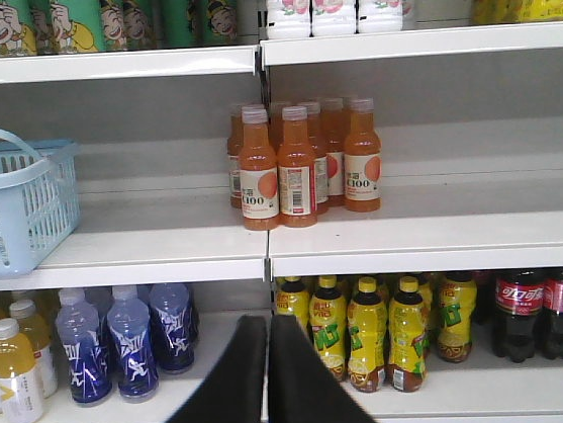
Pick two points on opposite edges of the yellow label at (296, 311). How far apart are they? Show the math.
Physical size ≈ 5.9 cm
Opposite edges: (276, 311), (308, 311)
Apparent size = 308 - 276 = 32 px
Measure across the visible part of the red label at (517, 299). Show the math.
Physical size ≈ 5.3 cm
Opposite edges: (516, 313), (520, 285)
Apparent size = √((520 - 516)² + (313 - 285)²) = 28 px
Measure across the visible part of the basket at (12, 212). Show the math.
Physical size ≈ 19.9 cm
Opposite edges: (12, 134), (12, 275)
Apparent size = 275 - 134 = 141 px
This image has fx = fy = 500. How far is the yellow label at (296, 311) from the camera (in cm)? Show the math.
Distance = focal length · physical size / apparent size = 500 · 5.9 / 32 = 92.2 cm
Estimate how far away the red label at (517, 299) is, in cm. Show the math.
Distance = focal length · physical size / apparent size = 500 · 5.3 / 28 = 94.6 cm
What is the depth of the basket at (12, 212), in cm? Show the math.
Distance = focal length · physical size / apparent size = 500 · 19.9 / 141 = 70.6 cm
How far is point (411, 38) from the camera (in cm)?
62.4
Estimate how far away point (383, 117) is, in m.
1.017
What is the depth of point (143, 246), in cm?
80.7
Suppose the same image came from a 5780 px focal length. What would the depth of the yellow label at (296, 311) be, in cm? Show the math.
Distance = focal length · physical size / apparent size = 5780 · 5.9 / 32 = 1065.7 cm
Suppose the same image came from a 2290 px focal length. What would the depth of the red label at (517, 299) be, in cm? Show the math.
Distance = focal length · physical size / apparent size = 2290 · 5.3 / 28 = 433.5 cm
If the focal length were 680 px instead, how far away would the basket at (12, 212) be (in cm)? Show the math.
Distance = focal length · physical size / apparent size = 680 · 19.9 / 141 = 96.0 cm
